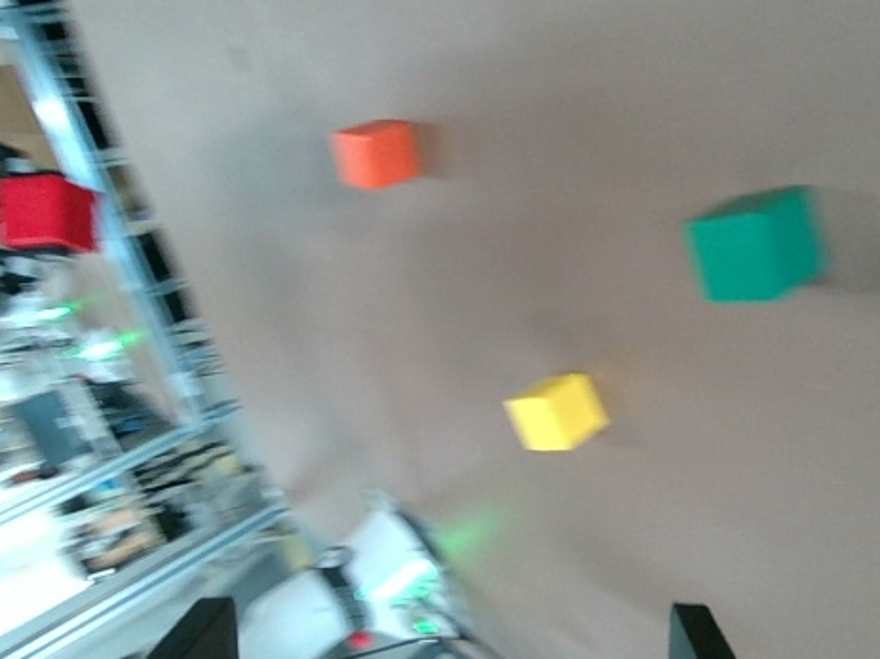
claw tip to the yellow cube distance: 0.437 meters
